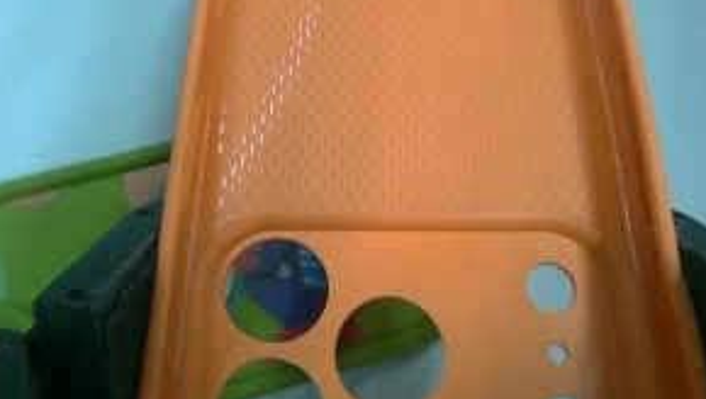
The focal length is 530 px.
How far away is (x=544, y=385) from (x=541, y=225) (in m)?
0.025

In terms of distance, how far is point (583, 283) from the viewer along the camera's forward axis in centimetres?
8.2

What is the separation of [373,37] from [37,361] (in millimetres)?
75

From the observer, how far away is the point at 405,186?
8.9cm

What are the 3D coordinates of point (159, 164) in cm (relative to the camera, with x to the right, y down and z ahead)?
(-5.6, -1.0, 15.3)

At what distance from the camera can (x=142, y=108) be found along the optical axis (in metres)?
0.172

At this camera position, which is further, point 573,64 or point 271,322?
point 271,322

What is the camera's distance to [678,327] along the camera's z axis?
2.92 inches

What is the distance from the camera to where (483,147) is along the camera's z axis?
9.1cm

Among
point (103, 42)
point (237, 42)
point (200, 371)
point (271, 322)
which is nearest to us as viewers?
point (200, 371)

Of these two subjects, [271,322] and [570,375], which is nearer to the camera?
[570,375]

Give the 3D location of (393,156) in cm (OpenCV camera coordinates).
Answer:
(0.7, -0.7, 9.1)

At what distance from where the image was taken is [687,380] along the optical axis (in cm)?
7.2

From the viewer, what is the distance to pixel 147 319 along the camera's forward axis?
0.074 meters

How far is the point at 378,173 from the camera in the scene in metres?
0.089

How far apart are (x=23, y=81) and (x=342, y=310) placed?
0.153 m

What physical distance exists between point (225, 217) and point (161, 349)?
0.022 meters

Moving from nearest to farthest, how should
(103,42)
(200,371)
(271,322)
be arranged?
(200,371) → (271,322) → (103,42)

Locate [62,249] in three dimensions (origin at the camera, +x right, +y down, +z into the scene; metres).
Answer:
(-0.079, 0.014, 0.144)

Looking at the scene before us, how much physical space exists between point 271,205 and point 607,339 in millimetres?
56

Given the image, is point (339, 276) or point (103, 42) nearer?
point (339, 276)

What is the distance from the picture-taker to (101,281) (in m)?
0.066

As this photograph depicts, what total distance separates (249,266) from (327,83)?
0.063 metres
